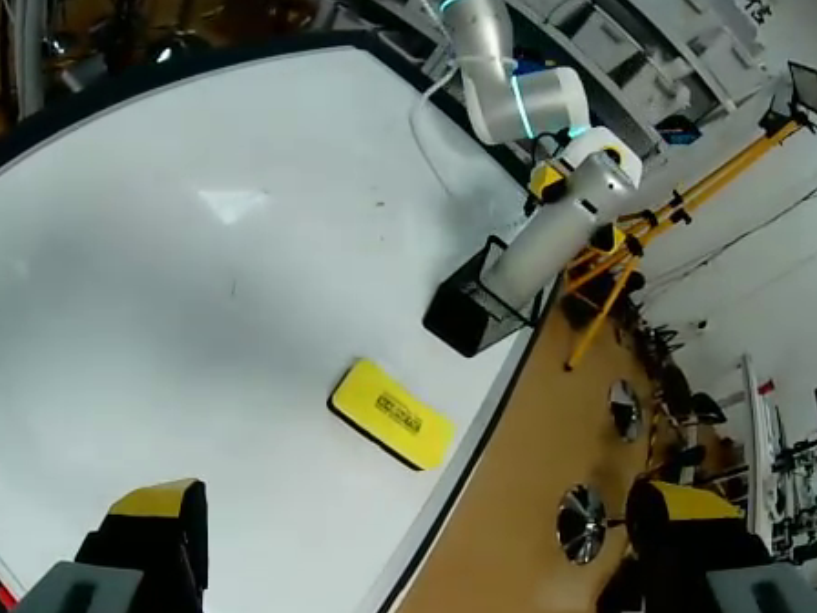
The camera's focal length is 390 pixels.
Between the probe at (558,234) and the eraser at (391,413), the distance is 0.205 m.
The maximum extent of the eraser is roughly 0.113 m.
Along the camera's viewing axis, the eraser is 0.323 m out.
